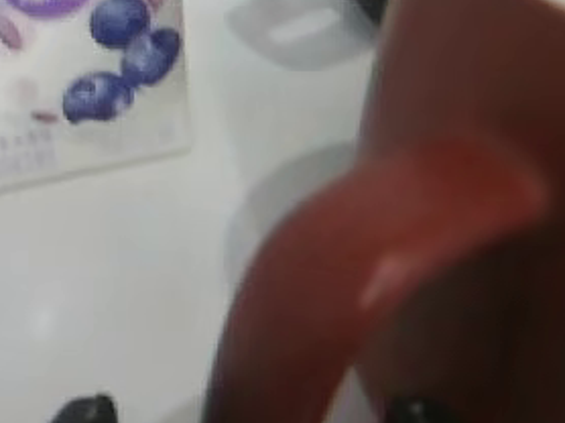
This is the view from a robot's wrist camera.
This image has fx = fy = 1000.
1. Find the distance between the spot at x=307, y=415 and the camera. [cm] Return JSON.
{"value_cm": 10.1}
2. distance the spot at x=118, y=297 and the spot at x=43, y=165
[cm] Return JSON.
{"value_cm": 3.8}
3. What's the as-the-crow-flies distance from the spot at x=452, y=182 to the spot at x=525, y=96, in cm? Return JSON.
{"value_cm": 1.1}
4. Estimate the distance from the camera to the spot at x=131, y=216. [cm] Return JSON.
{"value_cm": 19.9}
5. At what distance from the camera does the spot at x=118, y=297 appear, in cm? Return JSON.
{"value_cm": 18.1}
